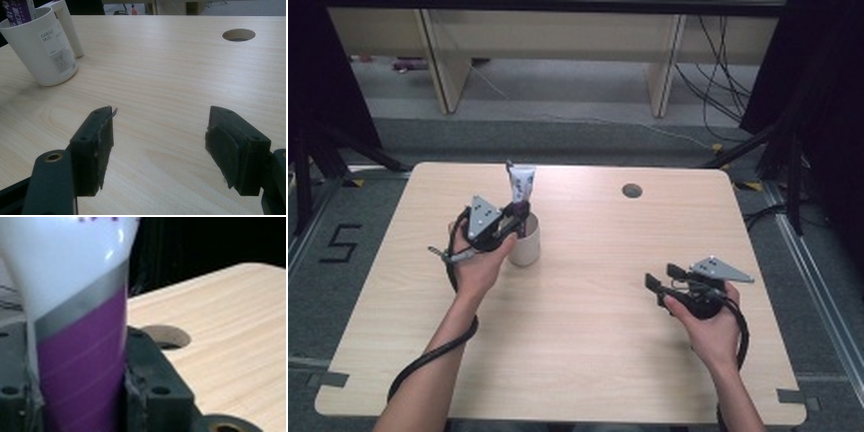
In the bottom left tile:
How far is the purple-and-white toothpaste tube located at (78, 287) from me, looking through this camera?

Approximately 7.9 centimetres.

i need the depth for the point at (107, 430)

It's roughly 8.5 centimetres from the lens.

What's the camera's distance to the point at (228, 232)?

Depth: 135.1 centimetres.

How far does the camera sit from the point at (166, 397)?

About 7.8 centimetres.

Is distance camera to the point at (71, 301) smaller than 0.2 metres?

yes

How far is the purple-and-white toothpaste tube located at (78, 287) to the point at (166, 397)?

The distance is about 2.4 centimetres.

